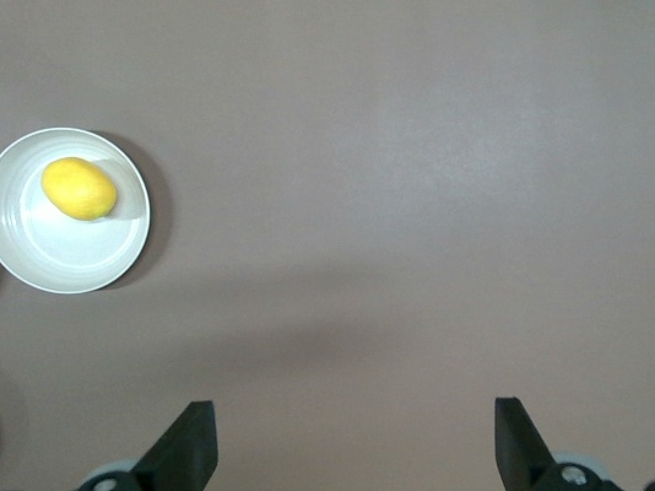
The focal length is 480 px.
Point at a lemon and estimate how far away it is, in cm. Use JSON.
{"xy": [79, 187], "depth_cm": 52.6}
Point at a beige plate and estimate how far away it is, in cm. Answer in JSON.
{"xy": [66, 262], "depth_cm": 58.5}
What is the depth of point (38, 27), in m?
0.57
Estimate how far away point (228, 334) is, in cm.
59.9
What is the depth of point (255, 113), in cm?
58.4
